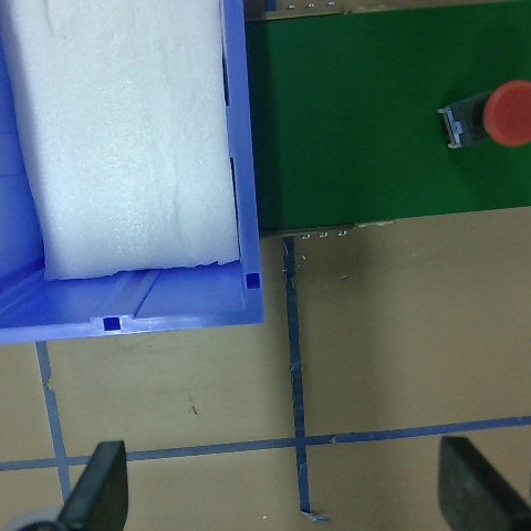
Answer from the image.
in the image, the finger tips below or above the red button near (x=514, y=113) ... Below.
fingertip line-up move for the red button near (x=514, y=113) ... Right by 168 millimetres / up by 138 millimetres.
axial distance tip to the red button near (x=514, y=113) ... 195 millimetres.
